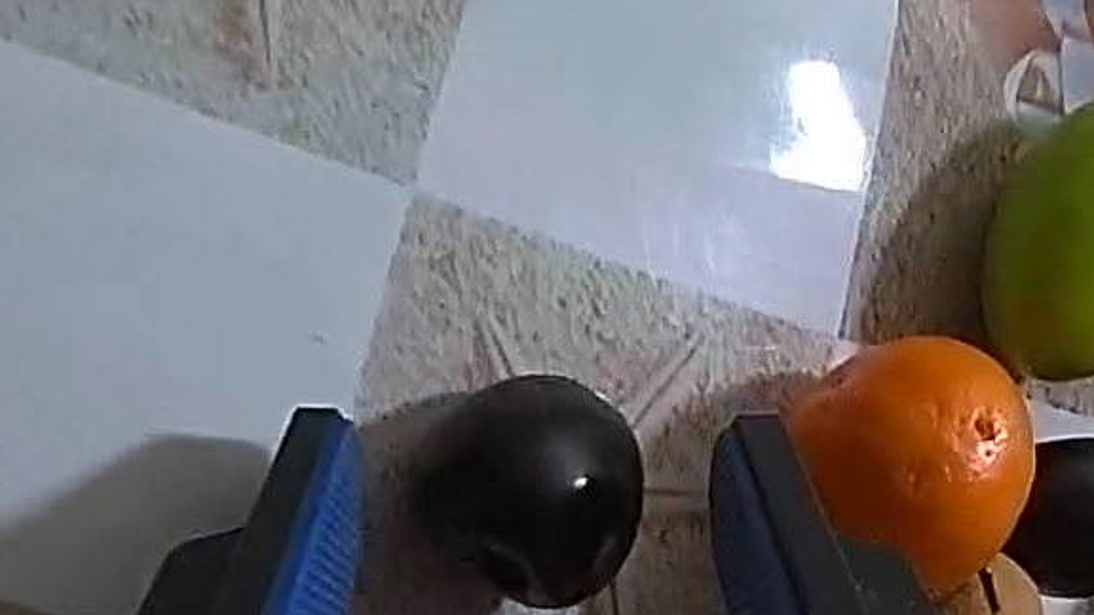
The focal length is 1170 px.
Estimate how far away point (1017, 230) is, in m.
0.160
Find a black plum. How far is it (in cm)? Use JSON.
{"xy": [530, 479], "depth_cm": 11.7}
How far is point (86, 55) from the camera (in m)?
0.132
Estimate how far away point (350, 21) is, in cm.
14.6
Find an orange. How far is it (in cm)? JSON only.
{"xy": [910, 437], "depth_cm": 13.0}
